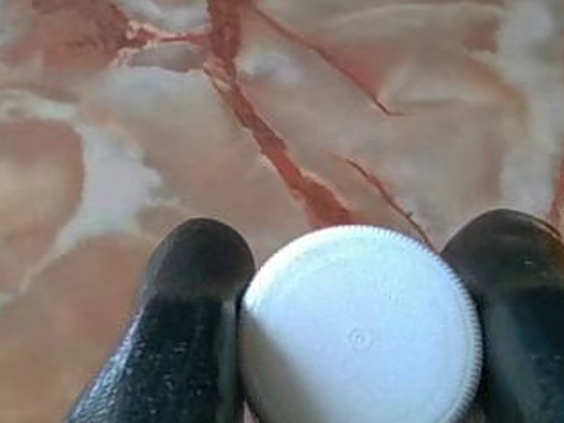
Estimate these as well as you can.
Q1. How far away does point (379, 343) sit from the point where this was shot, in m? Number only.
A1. 0.080

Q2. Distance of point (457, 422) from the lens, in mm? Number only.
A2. 78

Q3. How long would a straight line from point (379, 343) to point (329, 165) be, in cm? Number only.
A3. 16.8

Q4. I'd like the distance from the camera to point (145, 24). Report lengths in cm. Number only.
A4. 27.4

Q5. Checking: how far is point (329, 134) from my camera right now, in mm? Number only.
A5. 251

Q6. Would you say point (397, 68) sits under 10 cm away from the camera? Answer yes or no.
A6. No

